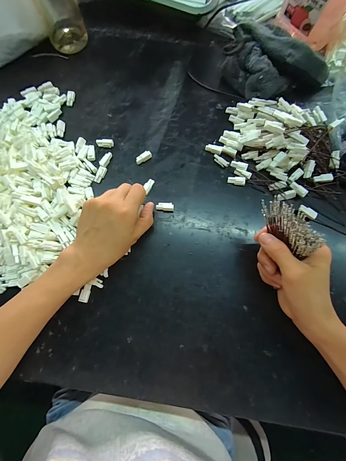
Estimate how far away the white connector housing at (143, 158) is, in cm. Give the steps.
Edge pixels: (136, 163), (151, 152)
Physical size ≈ 2.8 cm
Size in the image = √((151 - 136)² + (163 - 152)²) = 19 px
Focal length ≈ 230 px
Distance = focal length · physical size / size in the image = 230 · 2.8 / 19 = 33.9 cm
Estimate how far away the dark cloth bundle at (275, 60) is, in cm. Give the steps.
Edge pixels: (221, 67), (328, 67)
Physical size ≈ 17.0 cm
Size in the image = 328 - 221 = 107 px
Distance = focal length · physical size / size in the image = 230 · 17.0 / 107 = 36.5 cm
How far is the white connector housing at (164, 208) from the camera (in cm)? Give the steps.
Edge pixels: (155, 207), (173, 207)
Physical size ≈ 2.6 cm
Size in the image = 173 - 155 = 18 px
Distance = focal length · physical size / size in the image = 230 · 2.6 / 18 = 33.2 cm
